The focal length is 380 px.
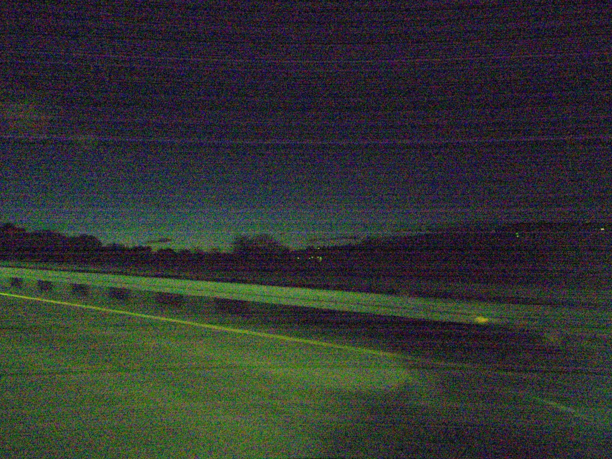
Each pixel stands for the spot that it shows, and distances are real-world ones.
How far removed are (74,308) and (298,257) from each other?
40.7 metres

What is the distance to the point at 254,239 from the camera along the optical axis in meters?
45.7

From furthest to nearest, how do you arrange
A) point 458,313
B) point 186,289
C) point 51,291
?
point 458,313 > point 51,291 > point 186,289

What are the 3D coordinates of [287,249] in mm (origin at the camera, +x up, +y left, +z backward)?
(-2490, 2472, -48328)

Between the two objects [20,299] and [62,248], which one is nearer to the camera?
[20,299]

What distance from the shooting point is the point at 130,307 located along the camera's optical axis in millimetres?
8628

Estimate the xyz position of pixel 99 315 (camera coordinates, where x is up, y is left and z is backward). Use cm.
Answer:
(-167, 415, -766)

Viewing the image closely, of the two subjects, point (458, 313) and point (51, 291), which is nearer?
point (51, 291)

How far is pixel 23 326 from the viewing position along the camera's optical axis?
22.3 feet

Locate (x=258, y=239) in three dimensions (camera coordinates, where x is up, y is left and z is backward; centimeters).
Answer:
(-121, 572, -4567)

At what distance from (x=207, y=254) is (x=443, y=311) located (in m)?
37.5

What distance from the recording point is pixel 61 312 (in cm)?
807

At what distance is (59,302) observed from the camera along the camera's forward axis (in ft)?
30.8

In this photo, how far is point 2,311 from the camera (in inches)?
325

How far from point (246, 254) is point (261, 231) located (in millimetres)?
3400

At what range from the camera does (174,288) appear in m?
8.29

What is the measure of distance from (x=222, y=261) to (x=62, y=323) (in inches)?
1210

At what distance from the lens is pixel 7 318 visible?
7.51 m

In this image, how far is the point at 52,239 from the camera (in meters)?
32.0

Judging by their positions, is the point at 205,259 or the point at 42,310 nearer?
the point at 42,310

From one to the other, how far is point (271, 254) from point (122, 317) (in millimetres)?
34706

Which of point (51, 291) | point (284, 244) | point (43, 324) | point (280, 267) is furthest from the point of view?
point (284, 244)

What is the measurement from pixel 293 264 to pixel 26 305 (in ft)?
129
